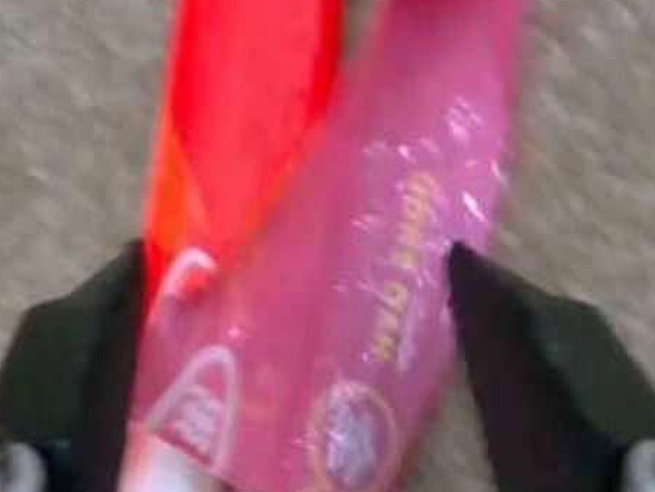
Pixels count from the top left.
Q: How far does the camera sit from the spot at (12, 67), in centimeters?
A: That's 21.6 centimeters.
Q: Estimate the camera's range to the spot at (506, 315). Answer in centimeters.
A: Looks like 10.6 centimeters.
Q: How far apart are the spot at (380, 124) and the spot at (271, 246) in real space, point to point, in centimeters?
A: Around 2.9 centimeters.
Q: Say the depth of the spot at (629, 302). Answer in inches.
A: The camera is 5.5 inches from the spot at (629, 302).
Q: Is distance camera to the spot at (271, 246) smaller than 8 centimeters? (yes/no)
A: No
